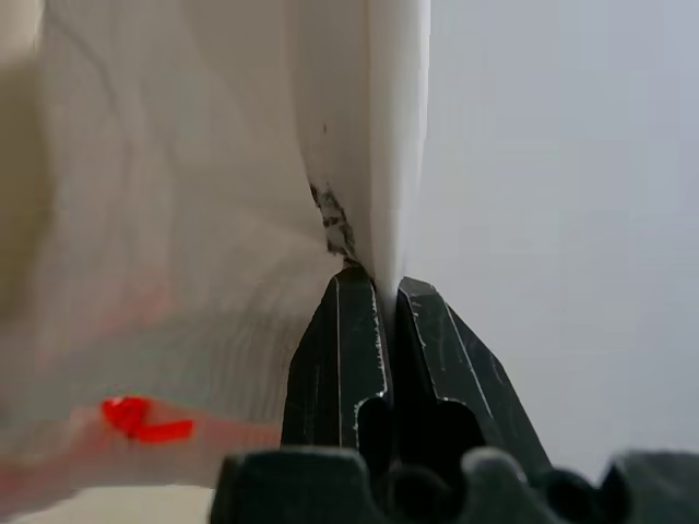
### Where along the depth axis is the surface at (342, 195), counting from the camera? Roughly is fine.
The camera is 0.08m from the surface at (342, 195).

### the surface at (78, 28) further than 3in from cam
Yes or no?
yes

